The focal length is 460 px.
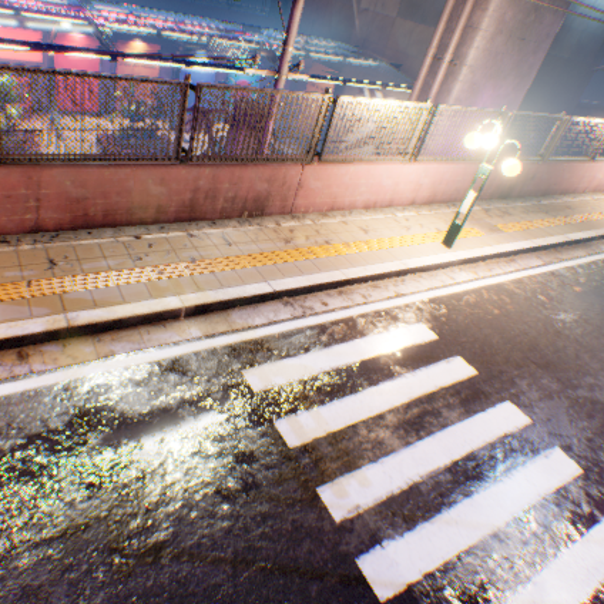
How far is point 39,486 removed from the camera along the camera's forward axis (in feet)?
12.3

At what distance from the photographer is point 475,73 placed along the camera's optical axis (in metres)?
11.3

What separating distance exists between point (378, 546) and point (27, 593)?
280 centimetres

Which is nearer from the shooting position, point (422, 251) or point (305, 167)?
point (305, 167)

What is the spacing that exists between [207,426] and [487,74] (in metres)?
11.3

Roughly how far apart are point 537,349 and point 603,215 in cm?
832

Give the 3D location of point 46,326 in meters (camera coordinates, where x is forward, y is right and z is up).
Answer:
(4.80, -2.84, -0.27)

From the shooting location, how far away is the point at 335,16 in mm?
26906

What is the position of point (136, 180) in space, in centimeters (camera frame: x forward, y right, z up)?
(630, -244, 179)

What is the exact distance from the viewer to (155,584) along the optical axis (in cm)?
351

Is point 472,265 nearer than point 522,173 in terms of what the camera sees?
Yes

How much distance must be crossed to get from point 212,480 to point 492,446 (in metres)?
3.27

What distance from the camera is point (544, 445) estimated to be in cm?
592

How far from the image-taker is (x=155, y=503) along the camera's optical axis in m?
3.96

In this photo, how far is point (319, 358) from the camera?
5989 millimetres

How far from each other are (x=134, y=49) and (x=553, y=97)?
1065 inches

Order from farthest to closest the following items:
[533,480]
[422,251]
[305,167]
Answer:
[422,251]
[305,167]
[533,480]

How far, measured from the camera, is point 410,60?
921 inches

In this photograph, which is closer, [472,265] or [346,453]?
[346,453]

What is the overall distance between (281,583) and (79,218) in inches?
202

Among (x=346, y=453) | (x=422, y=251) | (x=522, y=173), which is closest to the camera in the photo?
(x=346, y=453)

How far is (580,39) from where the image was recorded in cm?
2861

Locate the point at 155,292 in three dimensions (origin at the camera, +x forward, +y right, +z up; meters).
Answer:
(5.76, -1.92, 0.13)
